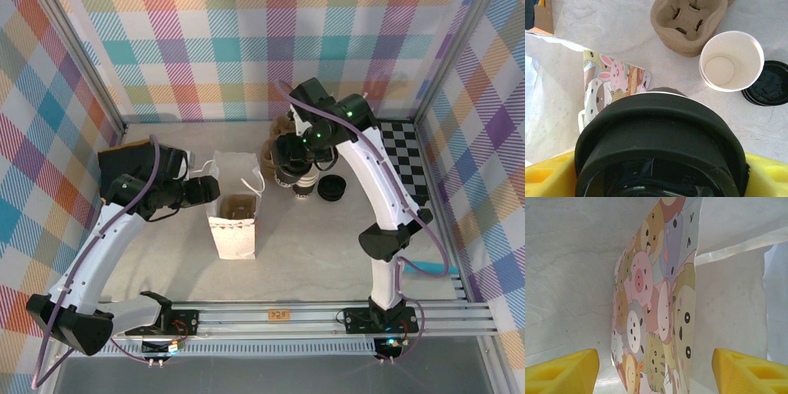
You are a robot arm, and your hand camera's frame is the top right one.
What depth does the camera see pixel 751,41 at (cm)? 23.2 cm
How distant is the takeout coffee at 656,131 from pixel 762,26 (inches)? 16.2 in
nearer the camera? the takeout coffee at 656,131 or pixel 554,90 The takeout coffee at 656,131
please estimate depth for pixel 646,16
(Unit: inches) 16.1 in
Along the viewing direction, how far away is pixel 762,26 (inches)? 13.8 in
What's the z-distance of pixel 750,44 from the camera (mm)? 235 mm
